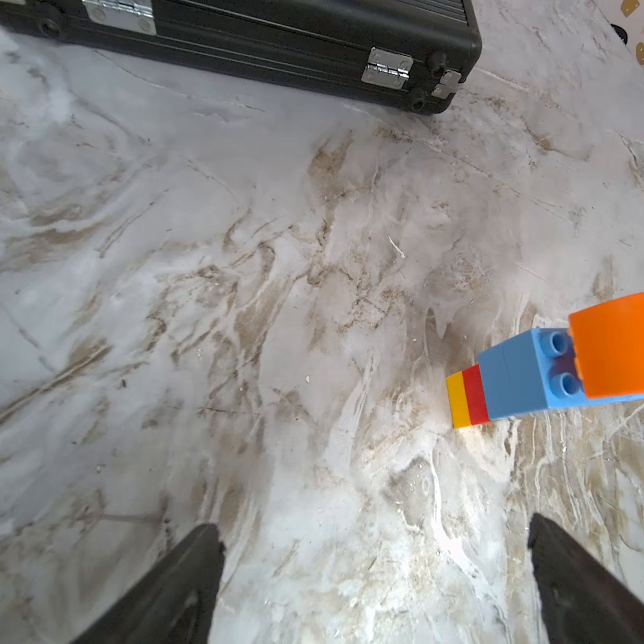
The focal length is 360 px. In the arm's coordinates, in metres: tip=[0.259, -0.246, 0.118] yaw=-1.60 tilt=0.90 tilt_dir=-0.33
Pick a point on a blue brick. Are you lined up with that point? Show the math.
Blue brick: at (530, 379)
Where the gripper would land if lowered straight down: (303, 511)
Gap right in the picture: about 0.075 m
Gap up in the picture: about 0.051 m
Picture right, in the arm's axes = (cos(yaw), sin(yaw)) = (cos(-1.60), sin(-1.60)) = (-0.029, -1.000)
Picture up, in the arm's axes = (-sin(yaw), cos(yaw)) = (1.000, -0.029)
Move = gap right * picture right + gap up * picture up = 0.075 * (-0.029, -1.000) + 0.051 * (1.000, -0.029) = (0.049, -0.076) m
Goal = tip + move = (0.259, -0.246) + (0.049, -0.076) = (0.308, -0.322) m
Distance to move = sqrt(0.049^2 + (-0.076)^2) = 0.090 m
Lined up (within 0.02 m)? 0.090 >= 0.02, so no
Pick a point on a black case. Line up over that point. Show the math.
Black case: at (344, 48)
Where the gripper would land if lowered straight down: (303, 511)
Gap right in the picture: about -0.002 m
Gap up in the picture: about 0.263 m
Picture right, in the arm's axes = (cos(yaw), sin(yaw)) = (cos(-1.60), sin(-1.60)) = (-0.029, -1.000)
Picture up, in the arm's axes = (-sin(yaw), cos(yaw)) = (1.000, -0.029)
Move = gap right * picture right + gap up * picture up = -0.002 * (-0.029, -1.000) + 0.263 * (1.000, -0.029) = (0.263, -0.006) m
Goal = tip + move = (0.259, -0.246) + (0.263, -0.006) = (0.522, -0.252) m
Distance to move = sqrt(0.263^2 + (-0.006)^2) = 0.263 m
Lined up before the move (within 0.02 m)? 0.263 >= 0.02, so no
